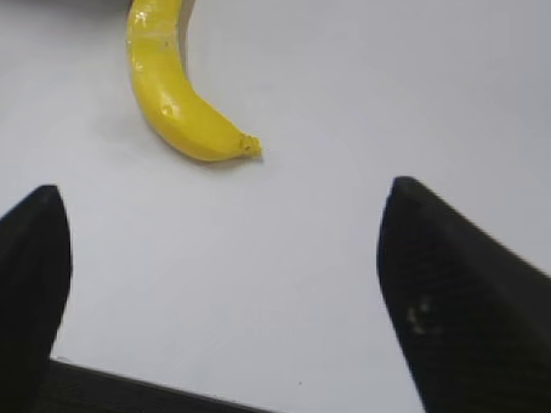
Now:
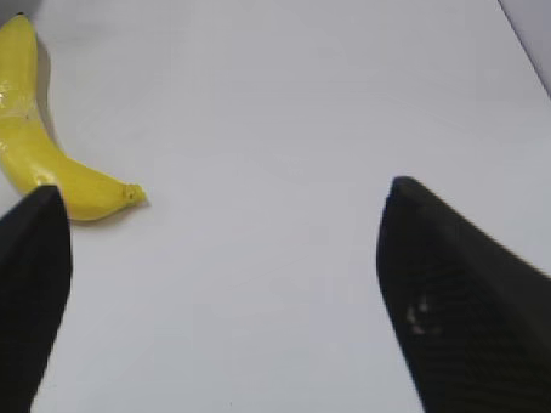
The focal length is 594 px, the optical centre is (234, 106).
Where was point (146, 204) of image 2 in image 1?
[259, 159]
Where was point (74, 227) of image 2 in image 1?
[186, 162]
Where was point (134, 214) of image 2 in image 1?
[247, 165]
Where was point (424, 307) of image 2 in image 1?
on the gripper
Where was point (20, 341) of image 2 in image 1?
on the gripper
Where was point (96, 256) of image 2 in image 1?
[201, 197]
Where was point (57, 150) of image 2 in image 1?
[188, 82]
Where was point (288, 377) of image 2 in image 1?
[364, 375]
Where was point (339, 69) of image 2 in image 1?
[497, 69]
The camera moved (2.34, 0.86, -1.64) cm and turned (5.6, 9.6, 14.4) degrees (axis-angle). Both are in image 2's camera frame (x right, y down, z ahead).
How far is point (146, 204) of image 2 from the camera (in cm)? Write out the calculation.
In image 1: (259, 159)
Lens distortion: small
Without the rotation = (259, 159) rotated by (-5.6, -9.6, -14.4) degrees = (180, 223)
Parallax in x = 180 - 146 = 34 px
Pixels from centre = 180 - 234 = -54 px
Depth = (focal length * move right - pixels from centre * move ahead) / parallax = (594 * 2.34 - (-54) * (-1.64)) / 34 = (1389.96 - 88.56) / 34 = 1301.4 / 34 = 38.3 cm
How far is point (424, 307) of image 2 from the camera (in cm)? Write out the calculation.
In image 1: it moves with the camera, so can't triangulate
Depth by eye ~ 10.1 cm
